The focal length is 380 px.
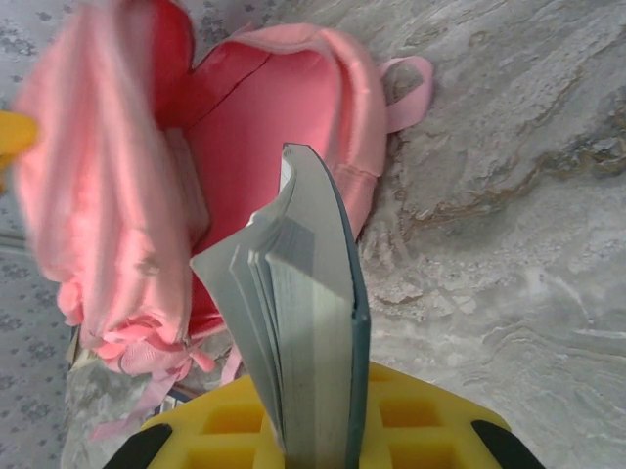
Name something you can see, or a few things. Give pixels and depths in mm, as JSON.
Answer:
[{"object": "teal-covered book", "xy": [313, 294], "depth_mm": 57}]

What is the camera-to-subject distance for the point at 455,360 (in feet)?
0.849

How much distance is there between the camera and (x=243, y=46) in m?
0.392

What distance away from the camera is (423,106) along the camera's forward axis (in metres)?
0.320

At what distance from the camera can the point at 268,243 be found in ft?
0.200

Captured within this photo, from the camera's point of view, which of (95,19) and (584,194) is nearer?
(584,194)

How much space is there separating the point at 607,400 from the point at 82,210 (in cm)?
33.8

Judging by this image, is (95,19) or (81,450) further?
(81,450)

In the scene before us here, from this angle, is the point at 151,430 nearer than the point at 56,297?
Yes

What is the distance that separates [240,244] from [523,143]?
0.260 m

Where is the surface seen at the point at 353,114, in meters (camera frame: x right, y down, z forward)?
(0.031, -0.094, 0.297)

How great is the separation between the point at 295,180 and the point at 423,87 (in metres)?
0.288

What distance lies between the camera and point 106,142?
254 mm

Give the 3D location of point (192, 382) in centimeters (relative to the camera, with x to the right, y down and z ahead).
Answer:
(-14.6, 17.7, 45.5)

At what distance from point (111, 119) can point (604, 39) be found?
0.322 metres

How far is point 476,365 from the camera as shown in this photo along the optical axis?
249mm

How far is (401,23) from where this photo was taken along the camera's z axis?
1.168 feet

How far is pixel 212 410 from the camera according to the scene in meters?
0.068
